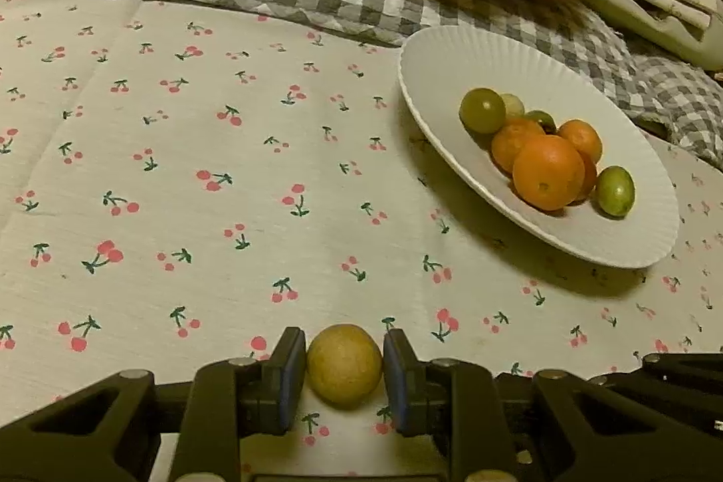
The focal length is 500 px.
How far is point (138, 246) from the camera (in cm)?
19.7
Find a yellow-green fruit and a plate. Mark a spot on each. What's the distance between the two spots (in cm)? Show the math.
Yellow-green fruit: pixel (342, 354), depth ≈ 15.5 cm
Plate: pixel (445, 60), depth ≈ 32.0 cm
Difference across the image ≈ 16.8 cm
Depth difference = 32.0 − 15.5 = 16.5 cm
Straight-line distance = √(difference across the image² + depth difference²) = √(16.8² + 16.5²) = 23.5 cm
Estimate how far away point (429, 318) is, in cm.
21.8
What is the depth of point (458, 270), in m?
0.242
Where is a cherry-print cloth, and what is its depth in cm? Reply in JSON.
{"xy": [65, 189], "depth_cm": 20.1}
